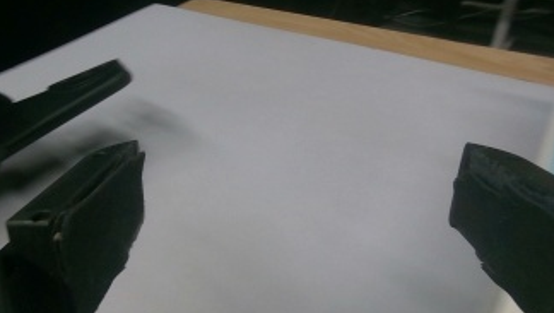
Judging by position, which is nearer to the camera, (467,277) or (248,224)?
(467,277)

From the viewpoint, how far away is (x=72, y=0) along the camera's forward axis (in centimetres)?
112.6

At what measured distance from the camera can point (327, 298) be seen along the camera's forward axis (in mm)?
214

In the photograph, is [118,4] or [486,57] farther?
[118,4]

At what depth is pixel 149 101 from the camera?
387mm

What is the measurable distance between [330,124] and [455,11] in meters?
1.548

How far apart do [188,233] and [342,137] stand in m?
0.148

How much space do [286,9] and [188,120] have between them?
140.4 centimetres

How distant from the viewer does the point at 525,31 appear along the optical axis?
1750mm

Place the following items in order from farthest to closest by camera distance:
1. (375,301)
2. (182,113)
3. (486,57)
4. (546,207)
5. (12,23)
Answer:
(12,23), (486,57), (182,113), (375,301), (546,207)

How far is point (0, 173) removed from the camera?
31.7cm

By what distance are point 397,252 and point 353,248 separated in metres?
0.026

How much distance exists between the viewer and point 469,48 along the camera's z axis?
1.483 feet

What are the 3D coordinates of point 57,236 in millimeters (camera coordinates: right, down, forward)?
(-36, 13, 59)

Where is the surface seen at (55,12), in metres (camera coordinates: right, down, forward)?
(-0.682, -0.442, 1.089)

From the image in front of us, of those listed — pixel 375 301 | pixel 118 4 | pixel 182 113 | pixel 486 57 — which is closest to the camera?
pixel 375 301

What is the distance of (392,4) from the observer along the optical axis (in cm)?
199.1

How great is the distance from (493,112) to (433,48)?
0.164m

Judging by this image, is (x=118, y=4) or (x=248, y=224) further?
(x=118, y=4)

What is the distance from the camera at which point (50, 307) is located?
63 mm

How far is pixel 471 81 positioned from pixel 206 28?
35.1 cm

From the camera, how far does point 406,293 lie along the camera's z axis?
213 mm

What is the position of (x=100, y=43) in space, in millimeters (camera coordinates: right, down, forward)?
(-257, -164, 520)
